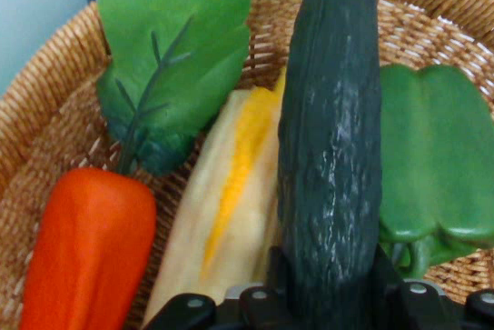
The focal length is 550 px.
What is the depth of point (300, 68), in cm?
17.3
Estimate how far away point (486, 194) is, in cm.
20.7
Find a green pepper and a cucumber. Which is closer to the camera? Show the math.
Green pepper: at (439, 168), depth ≈ 21.1 cm
Cucumber: at (329, 168), depth ≈ 16.7 cm
Compare the depths: 16.7 < 21.1
Closer: cucumber
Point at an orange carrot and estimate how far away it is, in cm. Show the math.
Pixel: (80, 287)
Edges: (23, 293), (123, 321)
Apparent span = √((123 - 23)² + (321 - 293)²) = 104 px
True span ≈ 4.0 cm
Distance from the camera = focal length · true span / apparent span = 550 · 4.0 / 104 = 21.2 cm
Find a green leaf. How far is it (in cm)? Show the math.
Pixel: (175, 73)
Edges: (97, 84), (234, 85)
Apparent span = √((234 - 97)² + (85 - 84)²) = 137 px
True span ≈ 5.6 cm
Distance from the camera = focal length · true span / apparent span = 550 · 5.6 / 137 = 22.5 cm
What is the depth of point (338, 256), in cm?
16.8
